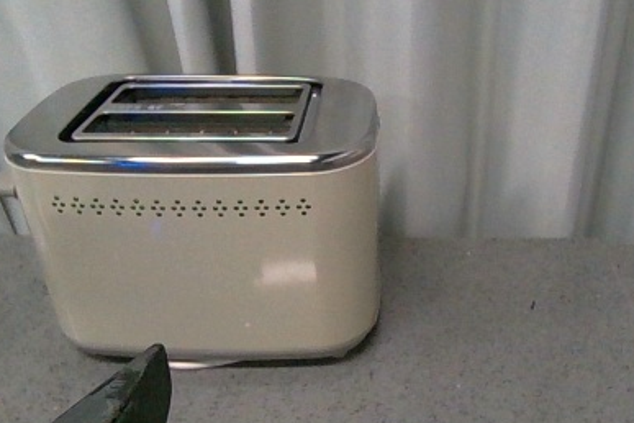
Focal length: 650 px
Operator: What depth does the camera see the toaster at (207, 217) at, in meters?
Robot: 0.424 m
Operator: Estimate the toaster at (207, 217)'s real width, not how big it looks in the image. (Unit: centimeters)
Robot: 23.9 cm
